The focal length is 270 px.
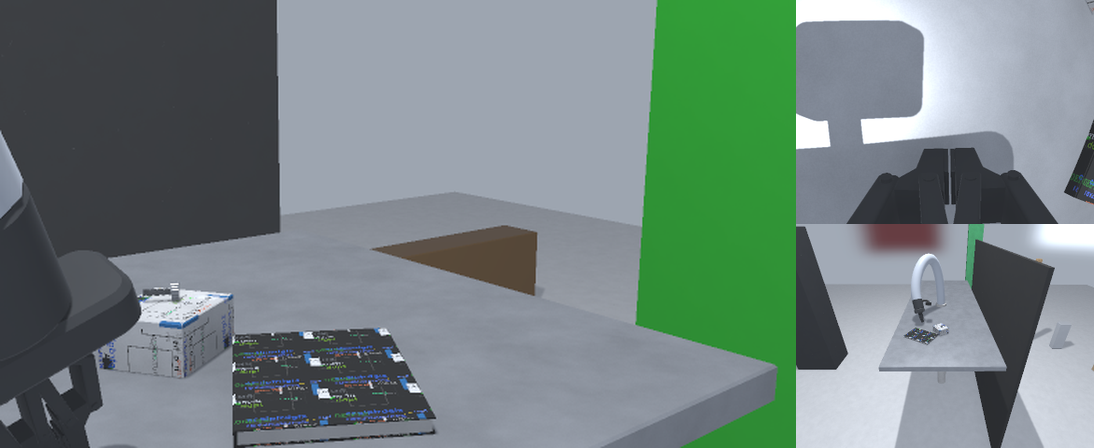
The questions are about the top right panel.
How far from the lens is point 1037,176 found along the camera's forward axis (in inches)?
5.85

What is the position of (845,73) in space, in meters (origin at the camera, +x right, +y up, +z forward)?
(-0.042, 0.016, 0.106)

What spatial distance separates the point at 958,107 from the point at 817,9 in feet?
0.255

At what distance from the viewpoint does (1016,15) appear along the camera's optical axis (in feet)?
0.432

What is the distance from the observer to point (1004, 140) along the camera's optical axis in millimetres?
137

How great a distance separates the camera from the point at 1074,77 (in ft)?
0.495

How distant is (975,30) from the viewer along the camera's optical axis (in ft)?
0.408

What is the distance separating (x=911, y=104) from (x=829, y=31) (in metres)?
0.048

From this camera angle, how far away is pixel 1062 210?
161 mm

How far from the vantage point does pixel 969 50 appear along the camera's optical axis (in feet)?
0.409

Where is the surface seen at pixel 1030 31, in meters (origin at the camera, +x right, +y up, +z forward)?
(0.046, 0.043, 0.136)

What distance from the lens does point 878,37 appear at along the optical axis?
0.359ft

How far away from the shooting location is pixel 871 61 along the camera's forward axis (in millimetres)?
110

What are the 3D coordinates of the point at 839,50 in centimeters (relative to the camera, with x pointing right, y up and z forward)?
(-4.4, 2.5, 10.4)
